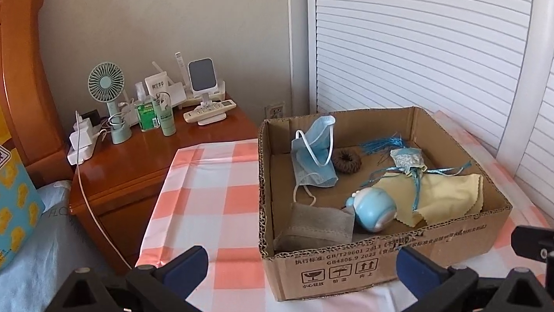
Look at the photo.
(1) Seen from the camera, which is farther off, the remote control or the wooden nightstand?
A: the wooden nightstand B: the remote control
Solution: B
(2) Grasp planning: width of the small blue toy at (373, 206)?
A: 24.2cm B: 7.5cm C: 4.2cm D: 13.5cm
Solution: C
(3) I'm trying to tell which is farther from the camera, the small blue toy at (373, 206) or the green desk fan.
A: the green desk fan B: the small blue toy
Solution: A
